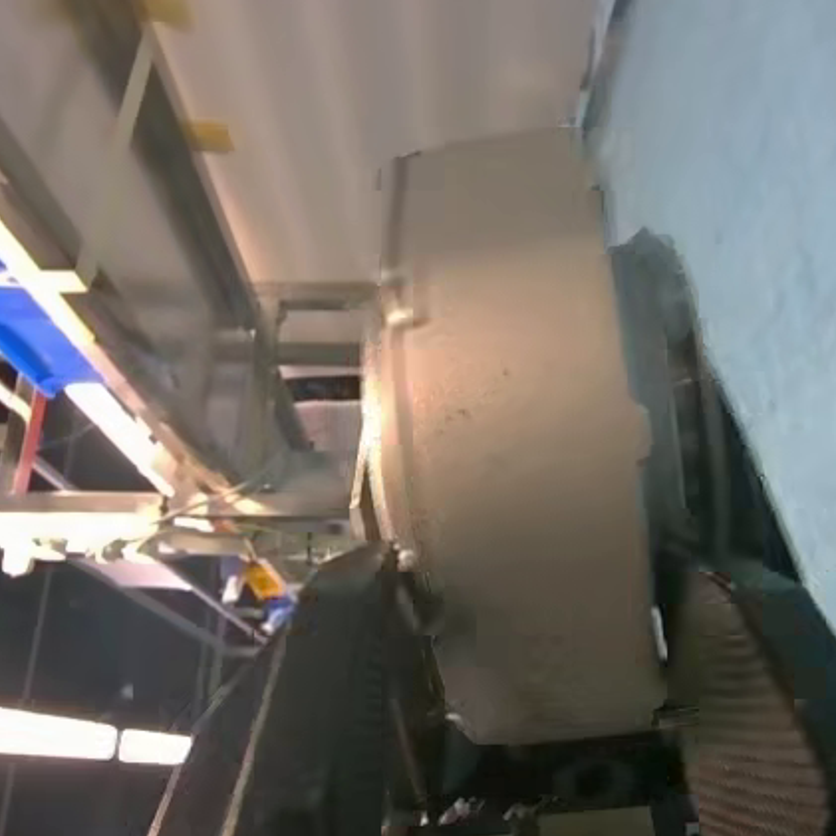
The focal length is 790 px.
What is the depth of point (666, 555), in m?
0.091
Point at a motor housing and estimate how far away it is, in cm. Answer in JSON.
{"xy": [503, 495], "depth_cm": 8.7}
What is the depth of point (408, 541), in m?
0.092
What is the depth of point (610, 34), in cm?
65.5
